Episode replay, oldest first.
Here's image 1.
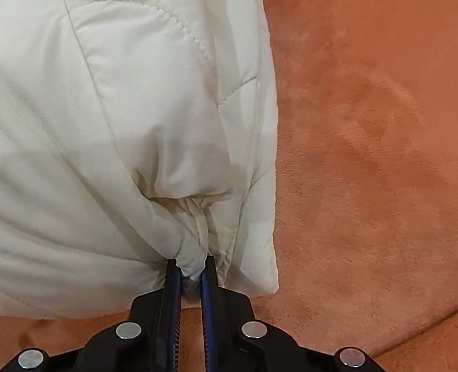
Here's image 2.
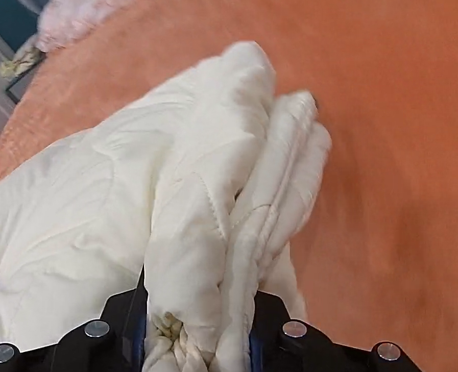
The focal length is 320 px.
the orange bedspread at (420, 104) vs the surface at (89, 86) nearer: The orange bedspread at (420, 104).
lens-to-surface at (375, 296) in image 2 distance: 191 millimetres.
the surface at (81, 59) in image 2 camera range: 883 millimetres.
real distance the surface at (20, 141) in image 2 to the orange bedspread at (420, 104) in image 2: 844 millimetres.
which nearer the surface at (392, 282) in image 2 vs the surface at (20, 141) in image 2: The surface at (392, 282) in image 2.
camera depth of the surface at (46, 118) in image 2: 684 millimetres.
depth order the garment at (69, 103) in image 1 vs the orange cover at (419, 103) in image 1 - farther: The orange cover.
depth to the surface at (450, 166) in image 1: 137 millimetres.
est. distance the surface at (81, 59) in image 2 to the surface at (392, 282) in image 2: 1018 millimetres.
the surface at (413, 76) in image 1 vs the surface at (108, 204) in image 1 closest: The surface at (108, 204) in image 1.
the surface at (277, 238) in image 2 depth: 109 millimetres.
